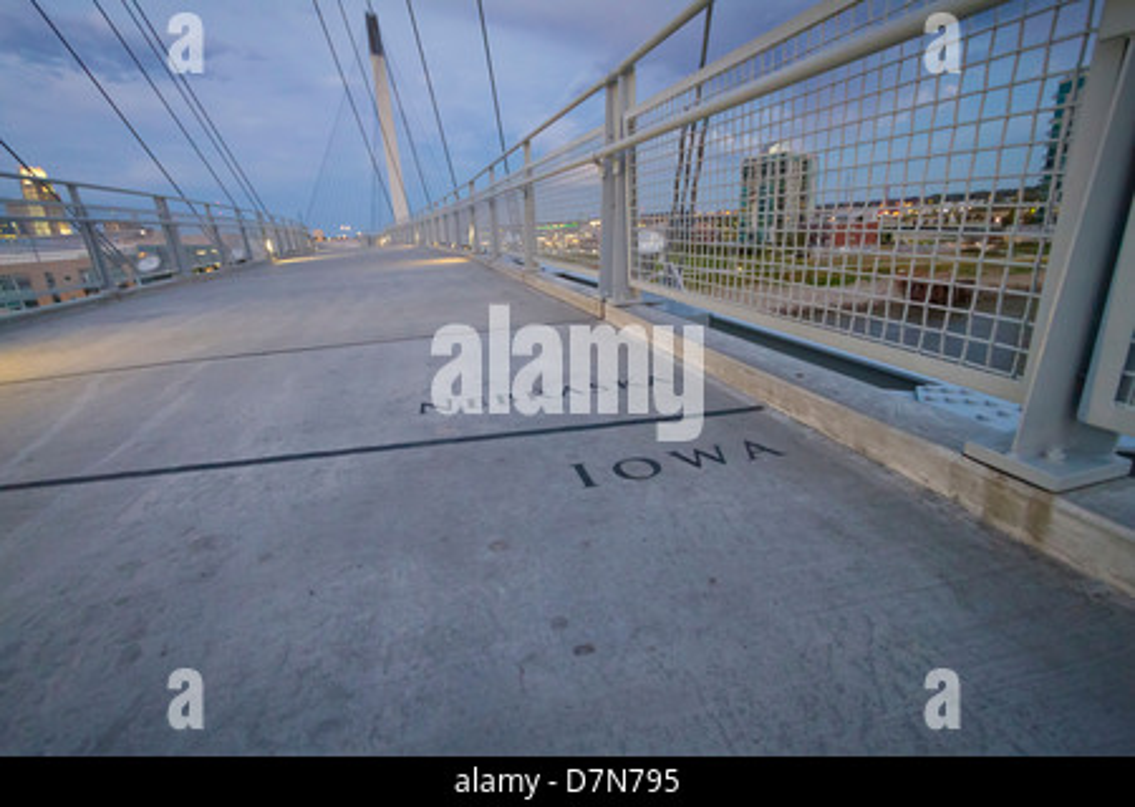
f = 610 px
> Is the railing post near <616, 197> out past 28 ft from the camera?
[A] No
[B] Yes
A
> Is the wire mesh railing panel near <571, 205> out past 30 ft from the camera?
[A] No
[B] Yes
A
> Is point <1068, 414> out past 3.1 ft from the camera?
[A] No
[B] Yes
B
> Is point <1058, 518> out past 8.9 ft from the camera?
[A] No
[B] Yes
A
